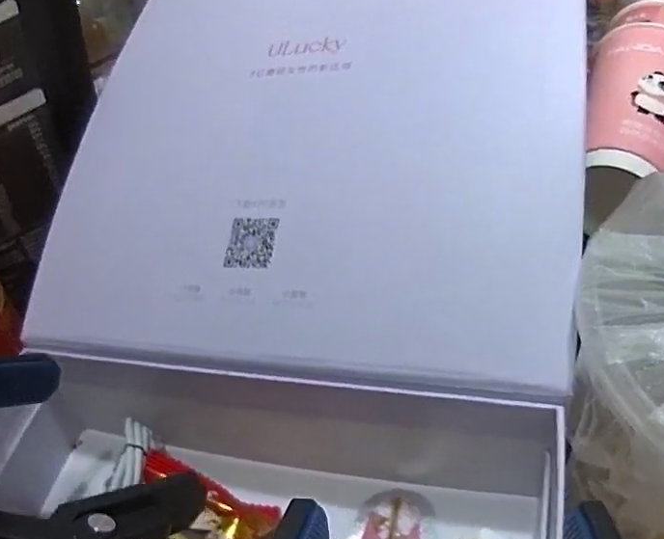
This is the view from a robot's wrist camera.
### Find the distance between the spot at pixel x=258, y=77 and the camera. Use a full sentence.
From the lens, the spot at pixel x=258, y=77 is about 23.9 cm away.

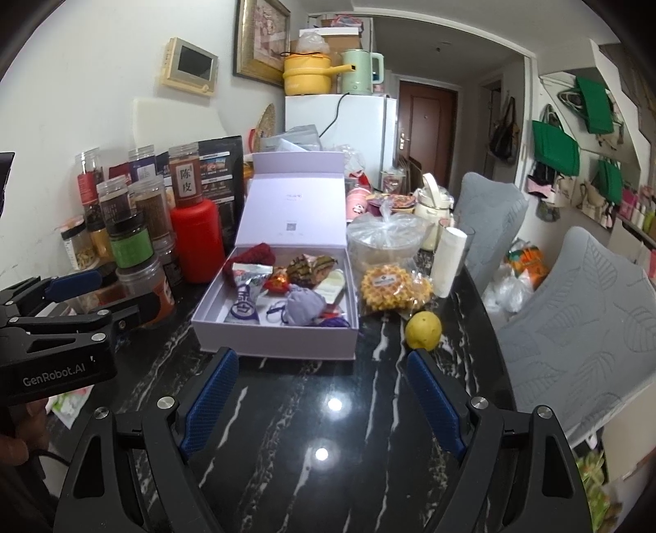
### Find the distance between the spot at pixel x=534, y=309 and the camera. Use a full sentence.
From the lens, the spot at pixel x=534, y=309 is about 46.7 cm away.

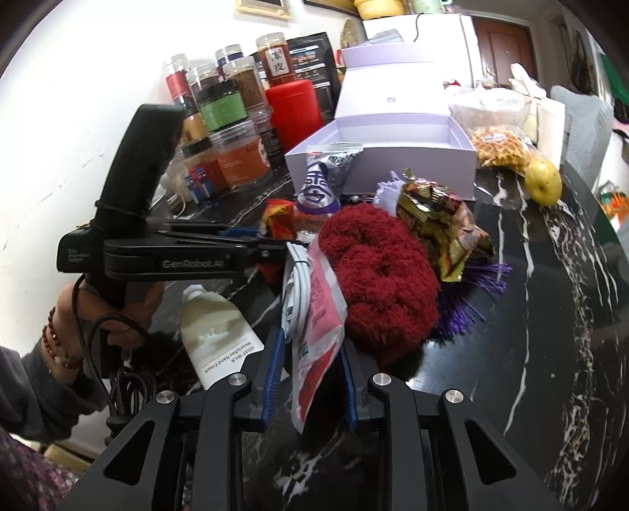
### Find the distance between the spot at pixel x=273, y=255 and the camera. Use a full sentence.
From the lens, the spot at pixel x=273, y=255 is about 17.2 cm away.

